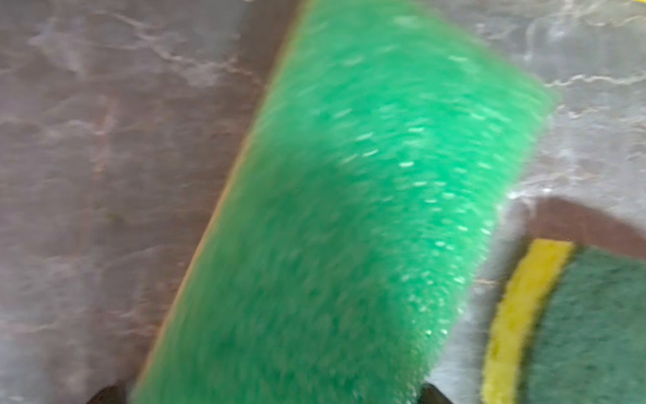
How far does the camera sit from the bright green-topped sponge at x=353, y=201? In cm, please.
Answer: Approx. 8.9 cm.
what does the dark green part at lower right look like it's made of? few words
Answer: rough scouring fibre
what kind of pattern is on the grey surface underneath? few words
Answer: pale marble-like veins
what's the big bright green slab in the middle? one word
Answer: sponge
